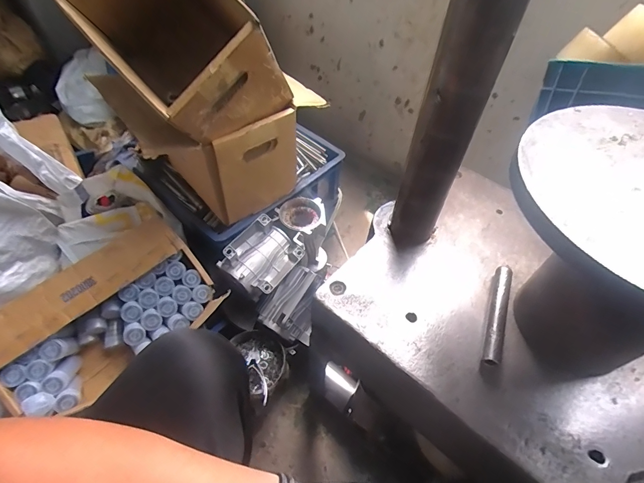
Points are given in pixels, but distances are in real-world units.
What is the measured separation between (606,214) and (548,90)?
382 mm

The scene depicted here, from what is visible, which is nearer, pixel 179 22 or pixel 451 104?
pixel 451 104

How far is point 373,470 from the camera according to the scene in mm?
711

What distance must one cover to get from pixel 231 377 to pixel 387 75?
1012 millimetres

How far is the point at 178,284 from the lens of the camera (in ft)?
2.296

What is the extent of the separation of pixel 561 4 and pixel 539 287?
2.225ft

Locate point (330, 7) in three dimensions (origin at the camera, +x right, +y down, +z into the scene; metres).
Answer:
(0.025, -0.716, 1.089)

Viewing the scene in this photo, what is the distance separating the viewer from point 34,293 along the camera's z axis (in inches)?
24.46

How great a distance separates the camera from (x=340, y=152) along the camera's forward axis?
903mm

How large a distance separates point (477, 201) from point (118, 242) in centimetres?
64.8

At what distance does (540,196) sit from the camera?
0.304 metres

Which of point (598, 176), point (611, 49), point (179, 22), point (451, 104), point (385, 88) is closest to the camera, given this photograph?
point (598, 176)

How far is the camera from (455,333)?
0.445 m

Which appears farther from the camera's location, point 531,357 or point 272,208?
point 272,208

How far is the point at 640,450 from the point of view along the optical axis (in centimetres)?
36.9

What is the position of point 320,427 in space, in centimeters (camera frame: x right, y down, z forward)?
(-0.3, 39.6, 75.7)

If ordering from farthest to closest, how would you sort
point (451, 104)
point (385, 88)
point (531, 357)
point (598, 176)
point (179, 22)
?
point (385, 88) > point (179, 22) > point (531, 357) > point (451, 104) > point (598, 176)

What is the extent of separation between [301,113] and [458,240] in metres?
0.919

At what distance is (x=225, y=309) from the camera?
0.775m

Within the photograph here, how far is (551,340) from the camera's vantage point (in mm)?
412

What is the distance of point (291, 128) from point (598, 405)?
0.617 meters

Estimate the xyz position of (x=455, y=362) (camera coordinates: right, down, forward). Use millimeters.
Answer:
(159, 144, 422)
